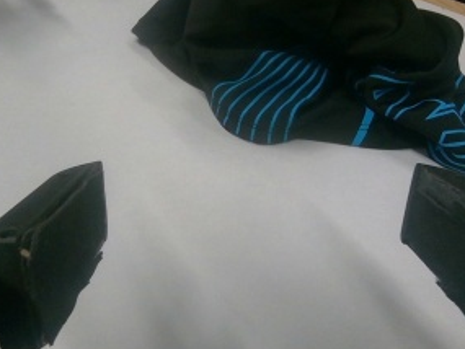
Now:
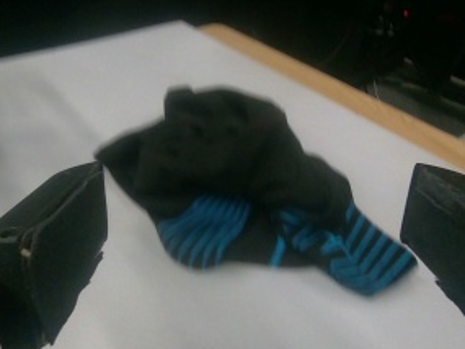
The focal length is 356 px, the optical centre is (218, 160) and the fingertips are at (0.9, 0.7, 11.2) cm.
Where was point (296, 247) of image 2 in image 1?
[389, 118]
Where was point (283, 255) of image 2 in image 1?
[371, 129]
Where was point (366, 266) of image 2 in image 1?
out of view
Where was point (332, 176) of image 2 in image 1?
[449, 22]
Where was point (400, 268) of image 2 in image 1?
out of view
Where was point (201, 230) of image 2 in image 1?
[269, 92]
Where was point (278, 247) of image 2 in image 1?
[365, 118]
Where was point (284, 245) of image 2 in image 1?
[373, 116]
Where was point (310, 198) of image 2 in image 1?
[417, 49]
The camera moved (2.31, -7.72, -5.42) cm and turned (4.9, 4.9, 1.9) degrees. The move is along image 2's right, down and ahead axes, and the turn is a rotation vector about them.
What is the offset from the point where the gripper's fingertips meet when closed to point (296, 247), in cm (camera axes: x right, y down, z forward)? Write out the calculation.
Same point in image 1: (389, 118)
Lens distortion: small
Corrected for the turn = (389, 118) rotated by (-4.9, -4.9, -1.9) degrees = (351, 145)
Disparity in y = 145 - 247 = -102 px
Pixels from centre = 145 - 160 = -15 px
Depth = (focal length · move down - pixels from centre · move ahead) / disparity = (356 · (-7.72) - (-15) · (-5.42)) / (-102) = (-2748.32 - 81.3) / (-102) = -2829.62 / (-102) = 27.7 cm
Right of the camera = (x - centre x) · depth / focal length = (296 - 218) · 27.7 / 356 = 6.1 cm
Down from the camera = (y - centre y) · depth / focal length = (247 - 160) · 27.7 / 356 = 6.8 cm
From the fingertips = (right, down, depth) - fingertips = (6.1, 6.8, 27.7) - (0.9, 0.7, 11.2) = (5.2, 6.1, 16.5) cm
If I closed now, would that point be between the fingertips? no
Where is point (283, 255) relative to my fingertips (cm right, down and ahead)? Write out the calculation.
Same point in image 1: (371, 129)
Lens distortion: small
Corrected for the turn = (371, 129) rotated by (-4.9, -4.9, -1.9) degrees = (335, 156)
Disparity in y = 156 - 255 = -99 px
Pixels from centre = 156 - 160 = -4 px
Depth = (focal length · move down - pixels from centre · move ahead) / disparity = (356 · (-7.72) - (-4) · (-5.42)) / (-99) = (-2748.32 - 21.68) / (-99) = -2770 / (-99) = 28.0 cm
Right of the camera = (x - centre x) · depth / focal length = (283 - 218) · 28.0 / 356 = 5.1 cm
Down from the camera = (y - centre y) · depth / focal length = (255 - 160) · 28.0 / 356 = 7.5 cm
From the fingertips = (right, down, depth) - fingertips = (5.1, 7.5, 28.0) - (0.9, 0.7, 11.2) = (4.2, 6.8, 16.8) cm
If I closed now, would that point be between the fingertips? no
